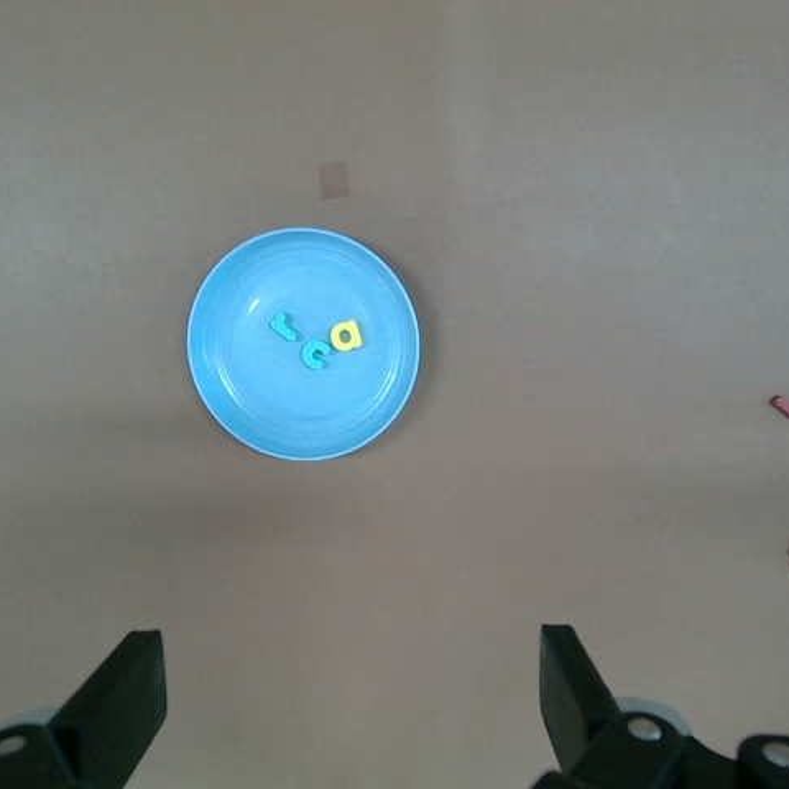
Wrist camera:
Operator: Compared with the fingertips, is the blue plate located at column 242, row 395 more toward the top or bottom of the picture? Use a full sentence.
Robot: The blue plate located at column 242, row 395 is closer to the top edge than the fingertips.
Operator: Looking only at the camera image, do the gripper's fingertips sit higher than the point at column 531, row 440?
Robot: No.
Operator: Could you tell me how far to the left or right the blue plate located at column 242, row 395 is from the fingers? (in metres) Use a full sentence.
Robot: Measured sideways from the fingers, the position of the blue plate located at column 242, row 395 is 0.126 metres to the left.
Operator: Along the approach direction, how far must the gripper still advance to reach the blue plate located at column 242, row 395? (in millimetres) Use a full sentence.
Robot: Counting only the direction the gripper points, the blue plate located at column 242, row 395 is ahead of the jaw tips by 403 millimetres.
